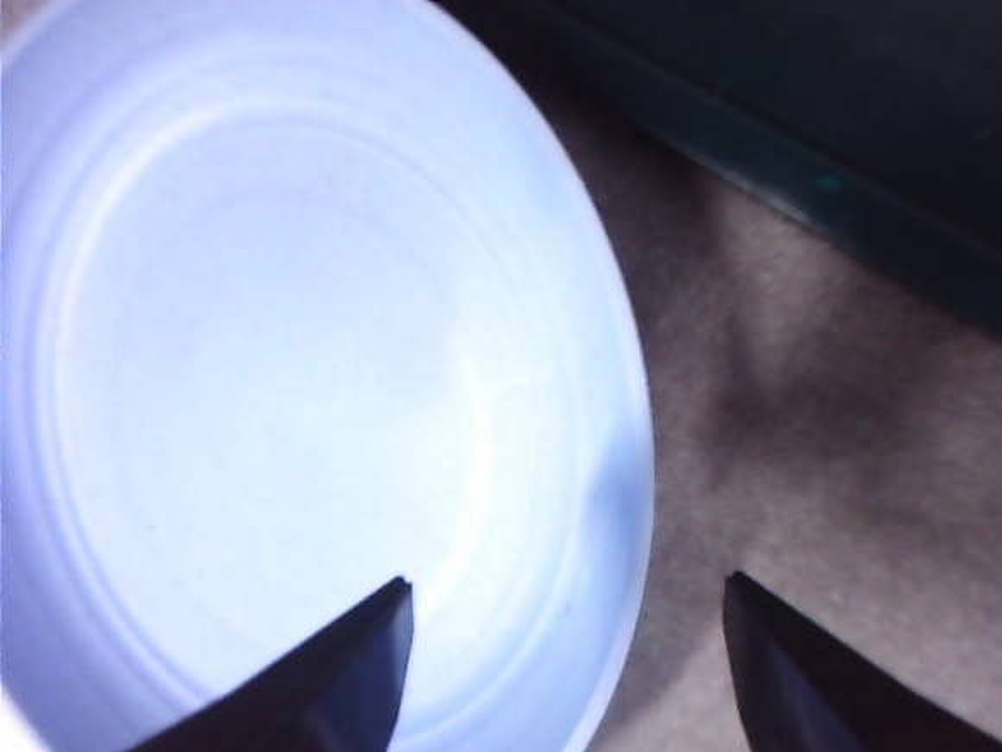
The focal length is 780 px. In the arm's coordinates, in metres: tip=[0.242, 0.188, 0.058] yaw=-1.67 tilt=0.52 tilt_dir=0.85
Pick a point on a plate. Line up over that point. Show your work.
Plate: at (323, 353)
Spot straight below the gripper: (610, 573)
Error right in the picture ~ -0.073 m
Error up in the picture ~ 0.039 m
Picture right, in the arm's axes = (cos(yaw), sin(yaw)) = (cos(-1.67), sin(-1.67)) = (-0.099, -0.995)
Picture up, in the arm's axes = (-sin(yaw), cos(yaw)) = (0.995, -0.099)
Move = error right * picture right + error up * picture up = -0.073 * (-0.099, -0.995) + 0.039 * (0.995, -0.099) = (0.046, 0.069) m
Target = tip + move = (0.242, 0.188) + (0.046, 0.069) = (0.288, 0.257) m
Distance to move = sqrt(0.046**2 + 0.069**2) = 0.083 m
Already lined up (within 0.02 m)? 0.083 >= 0.02, so no
